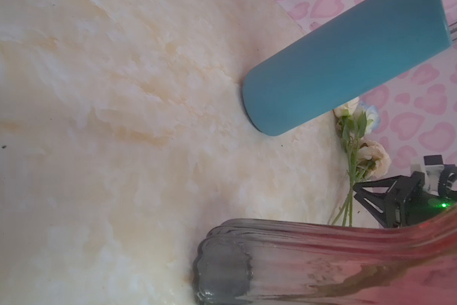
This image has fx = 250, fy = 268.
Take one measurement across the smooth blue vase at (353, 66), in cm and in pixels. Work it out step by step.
Physical size ≈ 8.2 cm
Edge pixels: (329, 21), (367, 91)
Apparent size = sqrt((367 - 329)^2 + (91 - 21)^2) = 80 px
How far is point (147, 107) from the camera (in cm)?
25.0
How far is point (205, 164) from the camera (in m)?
0.287
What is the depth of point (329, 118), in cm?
56.9
